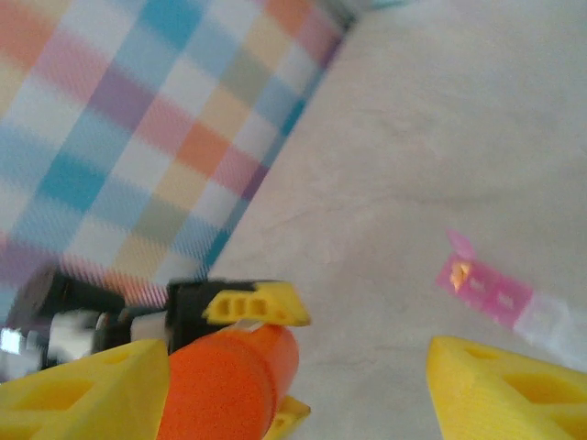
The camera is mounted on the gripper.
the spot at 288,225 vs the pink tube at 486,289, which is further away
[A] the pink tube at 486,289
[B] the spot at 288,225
[B]
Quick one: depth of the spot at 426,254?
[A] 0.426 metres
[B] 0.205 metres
[A]
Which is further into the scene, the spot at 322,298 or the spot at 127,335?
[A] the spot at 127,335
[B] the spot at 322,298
[B]
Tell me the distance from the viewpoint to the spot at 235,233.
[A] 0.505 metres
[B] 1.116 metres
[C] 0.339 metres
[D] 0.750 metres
[D]
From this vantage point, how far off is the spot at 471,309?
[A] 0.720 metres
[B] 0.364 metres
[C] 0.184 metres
[B]
